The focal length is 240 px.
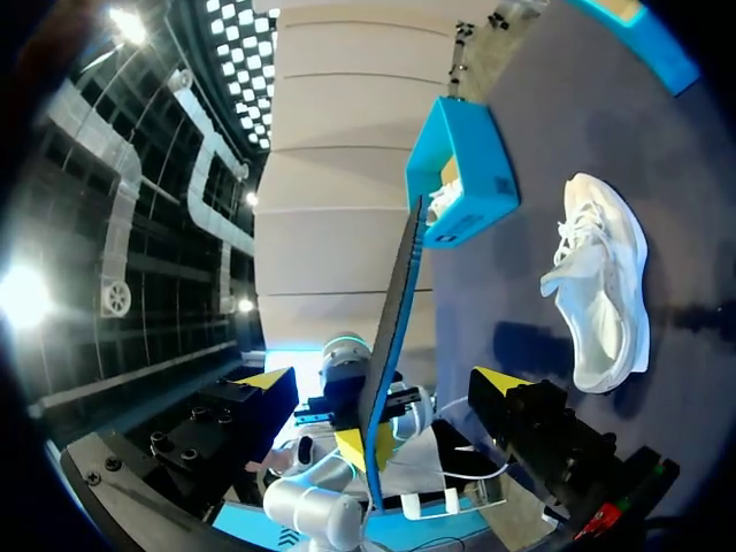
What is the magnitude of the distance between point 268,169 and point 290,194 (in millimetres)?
432

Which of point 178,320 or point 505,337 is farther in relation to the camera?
point 178,320

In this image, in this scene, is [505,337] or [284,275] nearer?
[505,337]

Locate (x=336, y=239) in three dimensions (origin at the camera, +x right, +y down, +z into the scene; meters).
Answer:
(-0.384, -0.342, 1.879)

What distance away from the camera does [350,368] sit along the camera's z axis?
29.0 cm

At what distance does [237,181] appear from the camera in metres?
5.072

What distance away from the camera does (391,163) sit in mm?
2053

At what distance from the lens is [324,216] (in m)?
1.839

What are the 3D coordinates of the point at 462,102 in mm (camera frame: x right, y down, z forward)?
(193, -446, 456)

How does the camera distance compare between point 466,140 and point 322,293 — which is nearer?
point 466,140

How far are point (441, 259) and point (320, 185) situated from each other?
4.678 ft

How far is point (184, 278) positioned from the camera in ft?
12.412

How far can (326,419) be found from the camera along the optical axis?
0.218 m

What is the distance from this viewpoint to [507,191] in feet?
1.402

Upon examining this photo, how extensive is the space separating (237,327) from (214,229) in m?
2.676

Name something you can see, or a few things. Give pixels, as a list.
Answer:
- insole [398,299]

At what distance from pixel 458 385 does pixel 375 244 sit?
1383 millimetres

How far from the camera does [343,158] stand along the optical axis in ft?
6.565
